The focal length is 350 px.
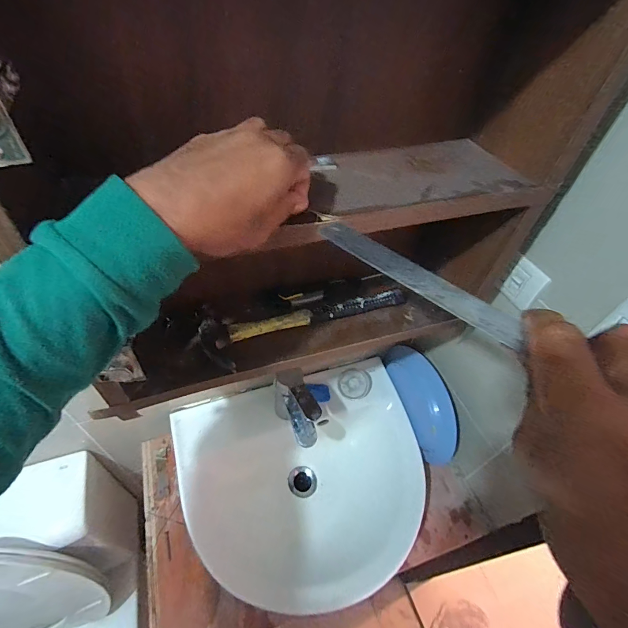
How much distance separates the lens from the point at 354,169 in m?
0.368

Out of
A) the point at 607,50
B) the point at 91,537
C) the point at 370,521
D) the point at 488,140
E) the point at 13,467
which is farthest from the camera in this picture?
the point at 91,537

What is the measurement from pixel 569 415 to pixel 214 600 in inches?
26.31

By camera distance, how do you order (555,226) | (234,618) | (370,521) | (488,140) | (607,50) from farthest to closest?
1. (370,521)
2. (234,618)
3. (555,226)
4. (488,140)
5. (607,50)

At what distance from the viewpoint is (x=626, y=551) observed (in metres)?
0.149

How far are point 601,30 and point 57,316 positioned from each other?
1.479 feet

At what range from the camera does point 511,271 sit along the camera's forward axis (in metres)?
0.527

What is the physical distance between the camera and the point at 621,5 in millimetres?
272

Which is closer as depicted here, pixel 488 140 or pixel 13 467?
pixel 13 467

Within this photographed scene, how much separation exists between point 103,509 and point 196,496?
300mm

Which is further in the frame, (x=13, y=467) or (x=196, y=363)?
(x=196, y=363)

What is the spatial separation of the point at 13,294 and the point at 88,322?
38 mm

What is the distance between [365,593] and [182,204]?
632mm

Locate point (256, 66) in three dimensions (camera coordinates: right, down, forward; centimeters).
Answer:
(-5.8, -24.5, 33.2)

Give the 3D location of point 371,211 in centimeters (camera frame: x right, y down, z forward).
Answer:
(5.3, -9.7, 32.6)

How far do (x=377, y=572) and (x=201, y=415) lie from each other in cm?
40.8

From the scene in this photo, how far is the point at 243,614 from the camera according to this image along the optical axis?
1.937 feet

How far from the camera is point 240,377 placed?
44.2cm

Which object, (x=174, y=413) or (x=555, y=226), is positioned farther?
(x=174, y=413)

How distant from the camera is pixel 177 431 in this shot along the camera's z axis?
67.5 cm

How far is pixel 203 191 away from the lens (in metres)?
0.205

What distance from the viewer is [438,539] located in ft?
2.248

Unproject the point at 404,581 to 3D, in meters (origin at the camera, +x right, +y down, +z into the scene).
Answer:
(0.276, 0.830, 1.142)
